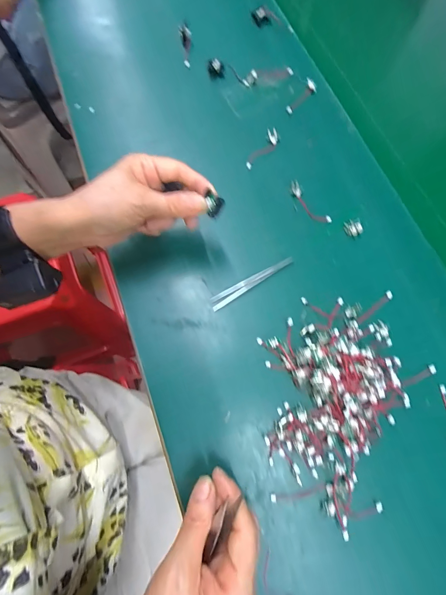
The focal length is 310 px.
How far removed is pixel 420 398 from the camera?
0.32m

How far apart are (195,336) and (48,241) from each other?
175mm

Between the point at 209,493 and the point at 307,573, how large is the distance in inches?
4.95

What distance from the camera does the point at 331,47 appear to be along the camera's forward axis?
5.045ft

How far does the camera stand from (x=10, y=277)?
0.29 meters

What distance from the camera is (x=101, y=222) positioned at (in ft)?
0.92

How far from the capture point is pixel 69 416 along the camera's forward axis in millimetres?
384

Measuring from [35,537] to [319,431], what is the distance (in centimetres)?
23.7

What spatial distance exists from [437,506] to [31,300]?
1.411 feet

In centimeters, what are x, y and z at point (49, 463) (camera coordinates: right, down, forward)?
(-17.6, 16.8, 30.9)

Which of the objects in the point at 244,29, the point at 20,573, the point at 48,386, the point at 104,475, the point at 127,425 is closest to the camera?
the point at 20,573

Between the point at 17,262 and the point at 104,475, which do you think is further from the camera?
the point at 104,475

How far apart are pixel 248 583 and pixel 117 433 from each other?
31.0 cm

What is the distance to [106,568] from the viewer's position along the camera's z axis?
330 mm

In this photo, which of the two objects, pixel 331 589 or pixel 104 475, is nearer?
pixel 331 589

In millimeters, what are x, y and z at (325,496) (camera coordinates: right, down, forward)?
(92, 181, 289)

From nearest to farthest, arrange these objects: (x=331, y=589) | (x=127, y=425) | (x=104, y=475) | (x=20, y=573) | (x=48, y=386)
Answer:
(x=20, y=573) → (x=331, y=589) → (x=104, y=475) → (x=48, y=386) → (x=127, y=425)

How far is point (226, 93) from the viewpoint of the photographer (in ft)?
1.44

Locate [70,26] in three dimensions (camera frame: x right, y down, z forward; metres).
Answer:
(-0.246, -0.435, 0.498)

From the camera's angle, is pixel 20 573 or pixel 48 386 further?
pixel 48 386

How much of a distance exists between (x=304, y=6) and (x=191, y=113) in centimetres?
132.9

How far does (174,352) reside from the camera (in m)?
0.33

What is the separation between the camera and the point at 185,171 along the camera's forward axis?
0.30 metres
